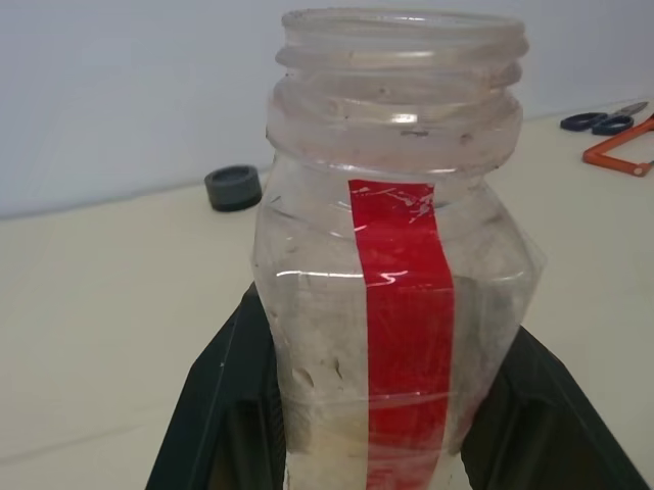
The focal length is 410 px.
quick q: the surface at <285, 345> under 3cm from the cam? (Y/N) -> N
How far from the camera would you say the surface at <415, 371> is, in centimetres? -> 6.1cm
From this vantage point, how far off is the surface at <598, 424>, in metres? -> 0.061m
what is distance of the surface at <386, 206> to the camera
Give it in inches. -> 2.8in
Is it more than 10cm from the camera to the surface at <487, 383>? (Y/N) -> N
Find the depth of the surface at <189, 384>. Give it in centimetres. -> 6.3cm
